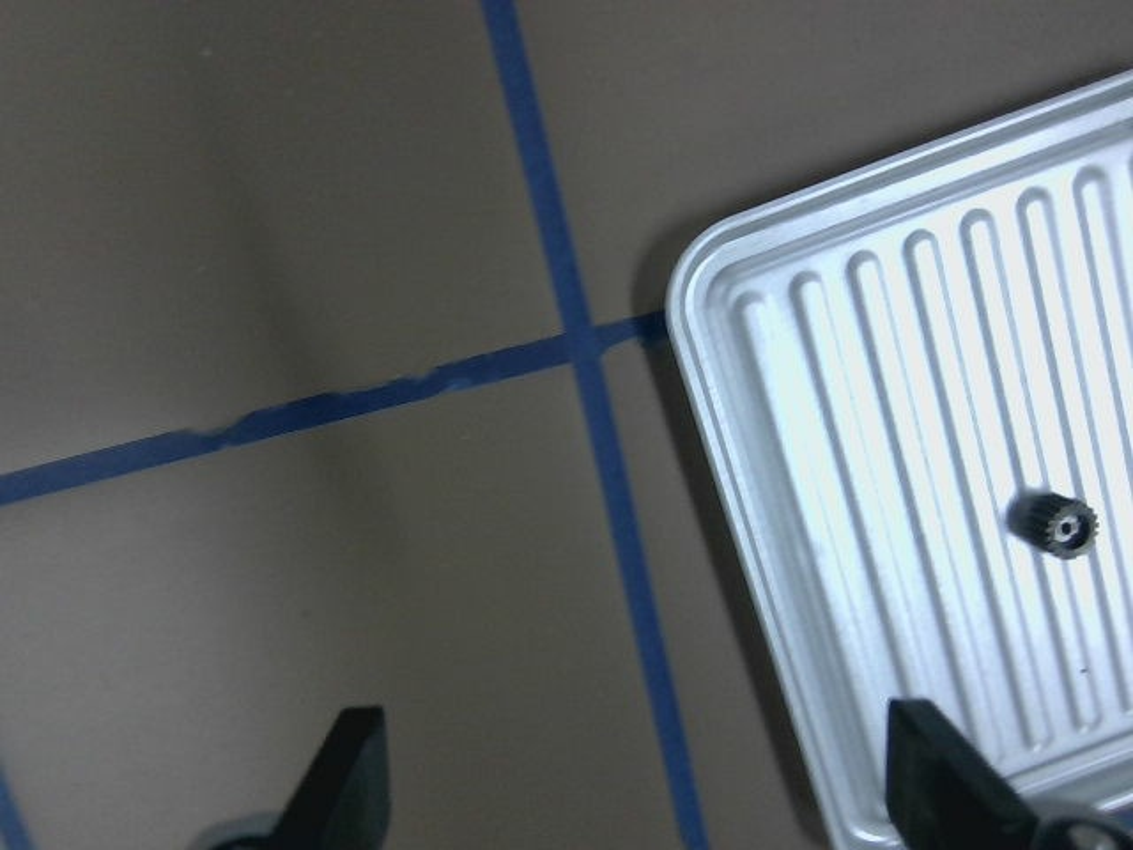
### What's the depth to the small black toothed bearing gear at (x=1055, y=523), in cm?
29.6 cm

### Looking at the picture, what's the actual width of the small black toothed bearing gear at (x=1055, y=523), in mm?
21 mm

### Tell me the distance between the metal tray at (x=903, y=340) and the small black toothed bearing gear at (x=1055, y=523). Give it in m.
0.088 m

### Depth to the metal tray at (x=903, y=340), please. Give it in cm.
28.8 cm

